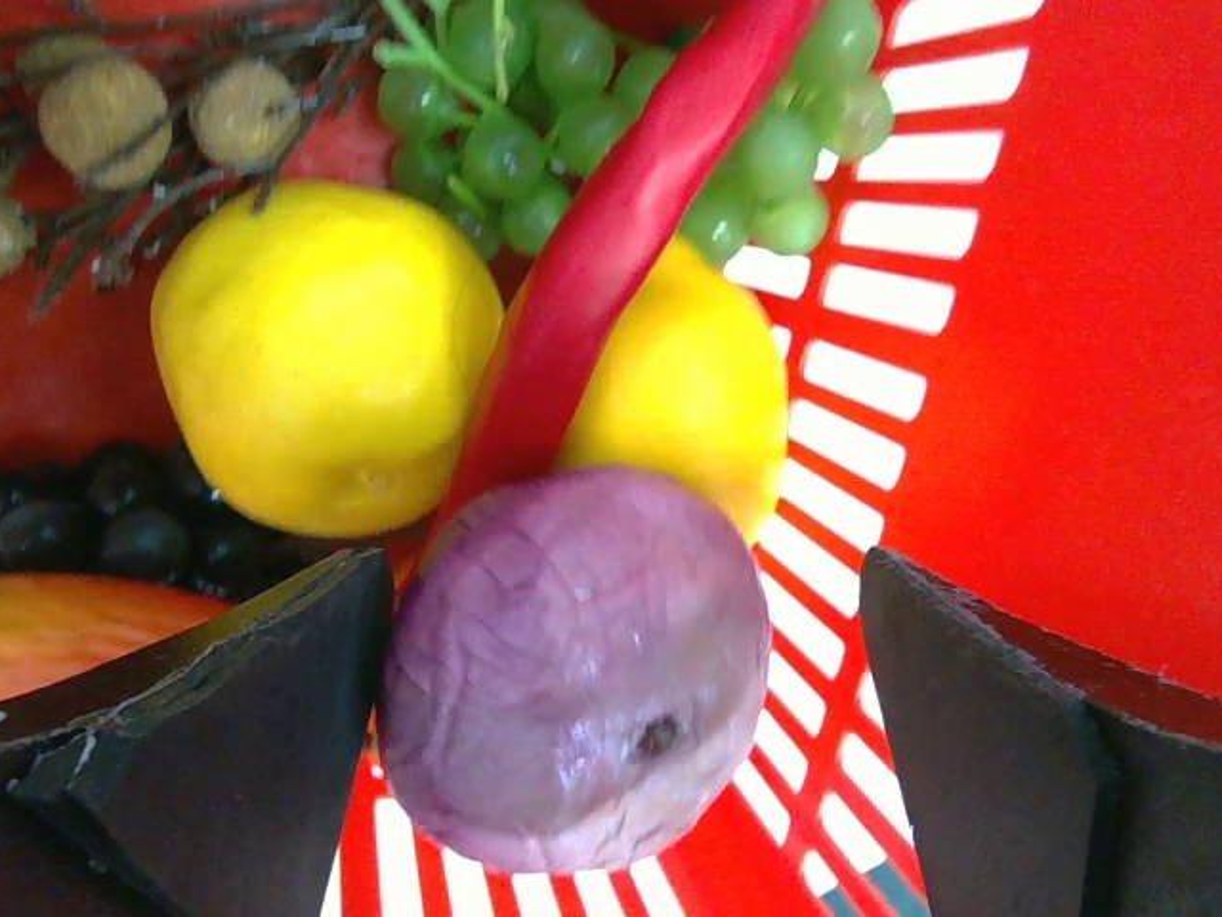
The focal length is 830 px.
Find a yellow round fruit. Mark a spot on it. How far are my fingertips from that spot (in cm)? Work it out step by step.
Where the fingertips would meet: pixel (623, 568), depth ≈ 14.9 cm
Yellow round fruit: pixel (325, 297), depth ≈ 16.0 cm
Ahead = object depth - fingertip depth = 16.0 - 14.9 = 1.1 cm
Right of the fingertips ≈ -5.8 cm
Down from the fingertips ≈ -5.1 cm
Total distance = √(ahead² + right² + down²) = √(1.1² + (-5.8)² + (-5.1)²) = 7.8 cm
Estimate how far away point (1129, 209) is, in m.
0.132
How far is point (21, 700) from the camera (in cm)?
8.0
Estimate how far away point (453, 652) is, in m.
0.126
